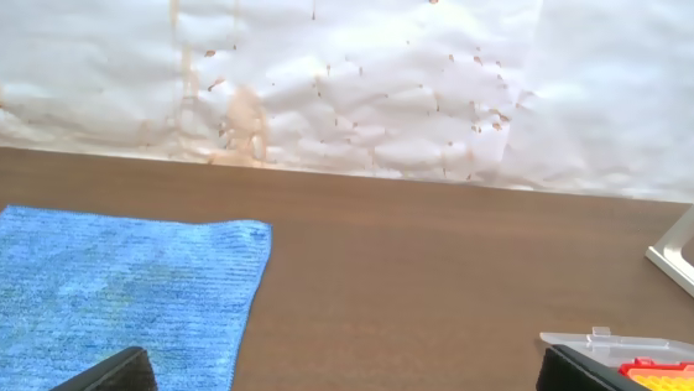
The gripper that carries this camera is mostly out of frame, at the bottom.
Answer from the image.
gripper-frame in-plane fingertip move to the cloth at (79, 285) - left by 24.3 cm, down by 13.2 cm
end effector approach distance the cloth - 20.6 cm
